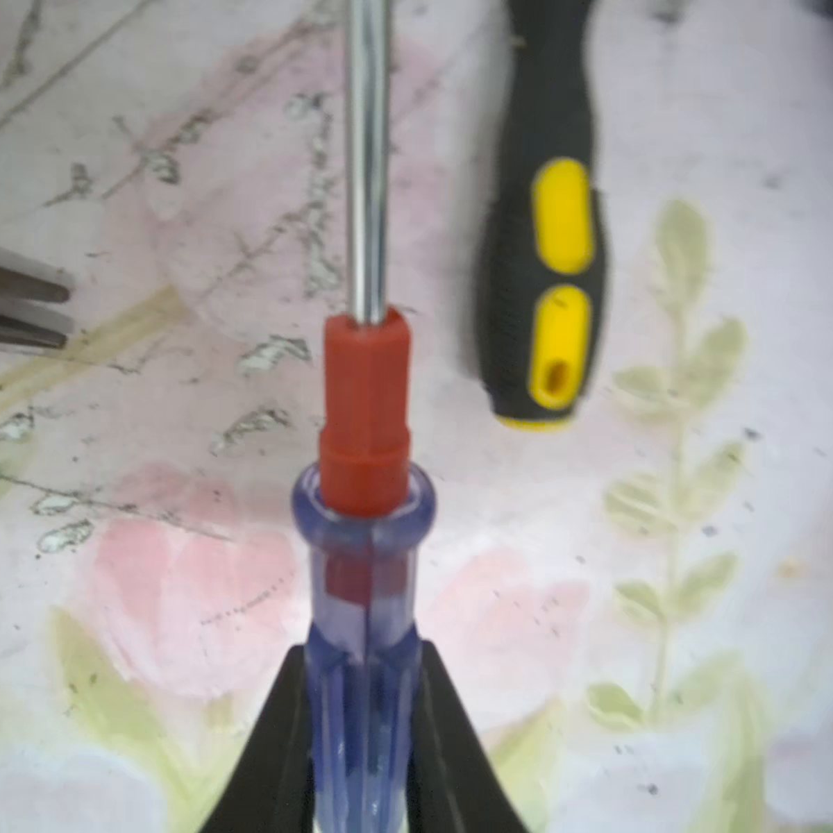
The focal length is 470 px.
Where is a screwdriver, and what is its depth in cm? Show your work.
Location: (545, 247)
Edge pixels: (490, 209), (600, 218)
Apparent size = sqrt((600 - 490)^2 + (218 - 209)^2) = 110 px
Physical size: about 2.1 cm
Depth = focal length * physical size / apparent size = 470 * 2.1 / 110 = 9.0 cm
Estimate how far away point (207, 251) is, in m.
0.107
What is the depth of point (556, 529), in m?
0.136
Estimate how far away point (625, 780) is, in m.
0.169
